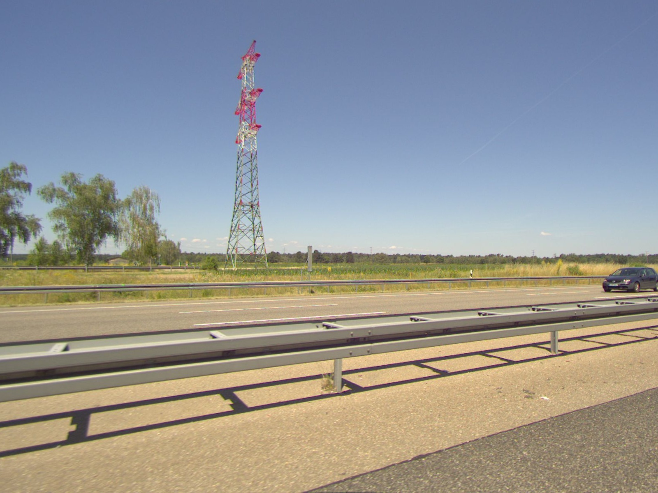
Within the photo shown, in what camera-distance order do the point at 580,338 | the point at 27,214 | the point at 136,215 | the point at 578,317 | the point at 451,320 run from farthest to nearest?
the point at 136,215
the point at 27,214
the point at 580,338
the point at 578,317
the point at 451,320

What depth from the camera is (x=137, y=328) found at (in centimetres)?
932

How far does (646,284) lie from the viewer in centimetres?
2346

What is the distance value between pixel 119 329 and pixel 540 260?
138ft

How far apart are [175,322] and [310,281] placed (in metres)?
13.9

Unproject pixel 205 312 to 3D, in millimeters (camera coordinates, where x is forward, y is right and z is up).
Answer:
(12657, -3789, -1963)

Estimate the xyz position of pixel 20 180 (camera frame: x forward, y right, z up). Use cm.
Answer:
(3677, -2673, 551)

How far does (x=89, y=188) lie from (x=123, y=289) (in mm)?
25870

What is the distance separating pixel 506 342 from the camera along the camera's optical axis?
7001 mm

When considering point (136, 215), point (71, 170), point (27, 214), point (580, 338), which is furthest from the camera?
point (136, 215)

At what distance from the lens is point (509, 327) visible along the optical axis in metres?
5.38

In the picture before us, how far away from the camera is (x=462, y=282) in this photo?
3240cm

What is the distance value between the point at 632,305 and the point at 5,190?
139ft

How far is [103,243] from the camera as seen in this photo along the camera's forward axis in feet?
151

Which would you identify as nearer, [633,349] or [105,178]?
[633,349]

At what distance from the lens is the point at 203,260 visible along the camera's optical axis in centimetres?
6328

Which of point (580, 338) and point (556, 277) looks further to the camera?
point (556, 277)

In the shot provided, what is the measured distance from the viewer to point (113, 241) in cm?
4738

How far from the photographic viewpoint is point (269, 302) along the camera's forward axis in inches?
633

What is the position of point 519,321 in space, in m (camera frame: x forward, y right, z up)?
(5.57, 2.69, -1.02)

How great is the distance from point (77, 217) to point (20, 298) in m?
25.5

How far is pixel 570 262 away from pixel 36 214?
2070 inches

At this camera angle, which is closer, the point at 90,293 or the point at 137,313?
the point at 137,313
